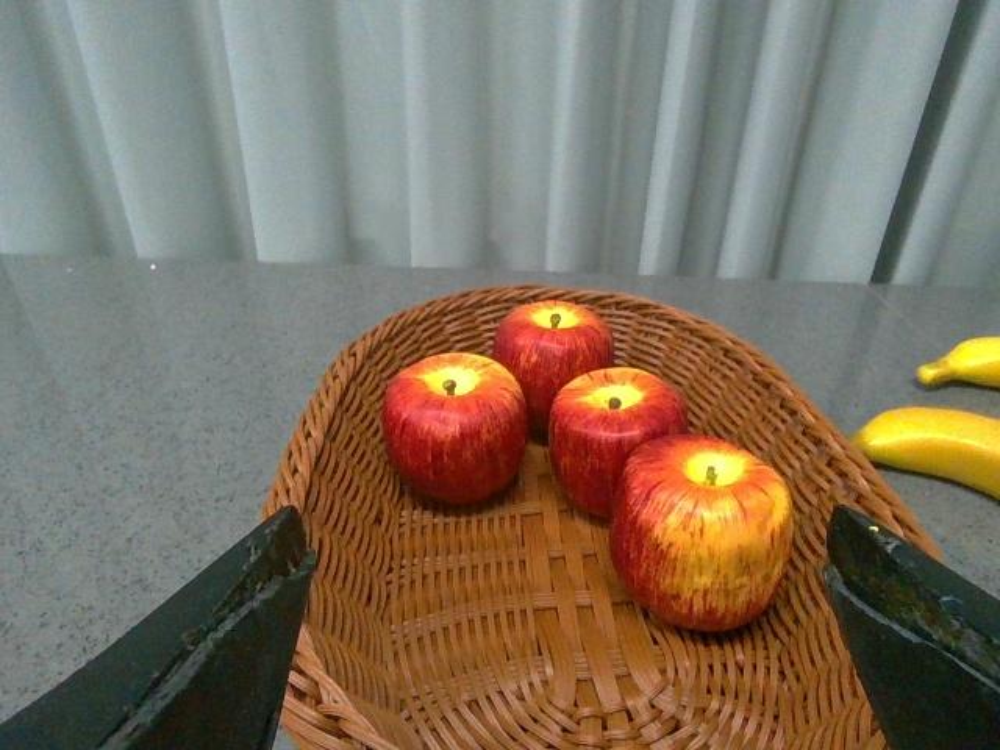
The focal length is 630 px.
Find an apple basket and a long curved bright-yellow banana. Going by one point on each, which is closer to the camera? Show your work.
Apple basket: pixel (480, 625), depth ~ 24.7 cm
Long curved bright-yellow banana: pixel (949, 444), depth ~ 34.5 cm
Depths: 24.7 < 34.5
Closer: apple basket
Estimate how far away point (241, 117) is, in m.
0.587
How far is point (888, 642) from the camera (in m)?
0.082
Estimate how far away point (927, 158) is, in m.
0.587
